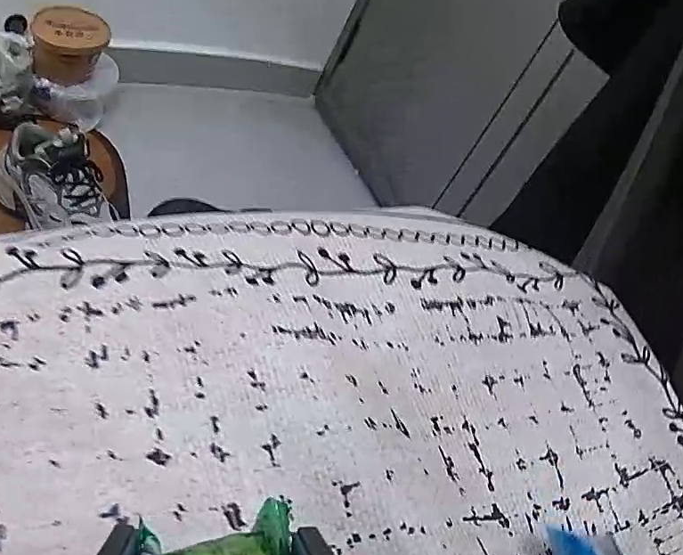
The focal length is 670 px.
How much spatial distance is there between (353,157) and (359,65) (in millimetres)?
194

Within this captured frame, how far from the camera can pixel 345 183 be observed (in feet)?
4.20

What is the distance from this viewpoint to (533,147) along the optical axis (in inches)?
38.80

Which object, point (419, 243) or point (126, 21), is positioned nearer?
point (419, 243)

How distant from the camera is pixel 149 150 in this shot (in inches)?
43.36

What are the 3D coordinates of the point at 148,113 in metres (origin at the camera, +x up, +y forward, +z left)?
(0.313, 1.173, 0.347)

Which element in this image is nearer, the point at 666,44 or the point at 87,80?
the point at 666,44

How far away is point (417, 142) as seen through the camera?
1197mm

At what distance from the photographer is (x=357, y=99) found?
133.7 centimetres

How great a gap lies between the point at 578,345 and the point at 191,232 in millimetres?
206

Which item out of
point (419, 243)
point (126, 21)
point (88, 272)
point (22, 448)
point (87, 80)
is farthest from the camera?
point (126, 21)

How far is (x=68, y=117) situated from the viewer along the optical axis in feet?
3.33

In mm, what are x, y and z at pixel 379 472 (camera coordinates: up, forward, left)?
(-72, 241, -16)

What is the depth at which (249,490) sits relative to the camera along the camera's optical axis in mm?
221

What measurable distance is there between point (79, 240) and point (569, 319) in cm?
25.6

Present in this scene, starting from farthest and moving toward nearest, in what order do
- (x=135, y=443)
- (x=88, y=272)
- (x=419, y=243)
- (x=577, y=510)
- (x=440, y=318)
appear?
(x=419, y=243)
(x=440, y=318)
(x=577, y=510)
(x=88, y=272)
(x=135, y=443)

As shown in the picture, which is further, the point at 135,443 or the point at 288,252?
the point at 288,252

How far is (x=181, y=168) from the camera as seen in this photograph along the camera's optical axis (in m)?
1.11

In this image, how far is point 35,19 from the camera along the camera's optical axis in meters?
0.96

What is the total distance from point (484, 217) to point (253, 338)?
2.850 feet

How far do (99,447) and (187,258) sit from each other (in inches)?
3.90

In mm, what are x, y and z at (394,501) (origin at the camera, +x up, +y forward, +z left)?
(-81, 235, -21)

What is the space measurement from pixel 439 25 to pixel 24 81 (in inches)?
28.18
